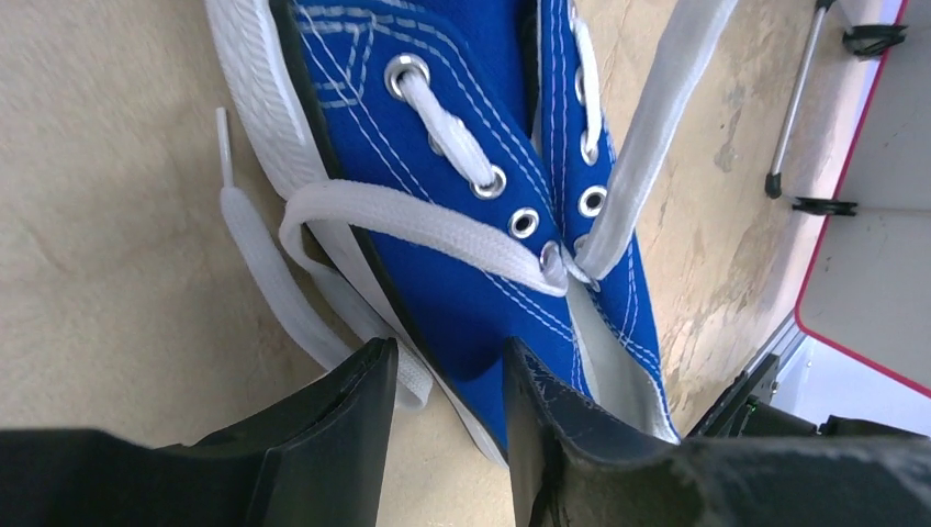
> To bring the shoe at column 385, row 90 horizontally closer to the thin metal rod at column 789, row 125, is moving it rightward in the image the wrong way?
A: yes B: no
B: no
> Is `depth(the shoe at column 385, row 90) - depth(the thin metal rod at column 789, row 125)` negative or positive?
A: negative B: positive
A: negative
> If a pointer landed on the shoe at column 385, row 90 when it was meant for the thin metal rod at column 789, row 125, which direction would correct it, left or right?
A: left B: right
B: right
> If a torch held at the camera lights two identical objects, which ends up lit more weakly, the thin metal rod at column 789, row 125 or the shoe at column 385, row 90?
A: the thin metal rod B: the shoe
A: the thin metal rod
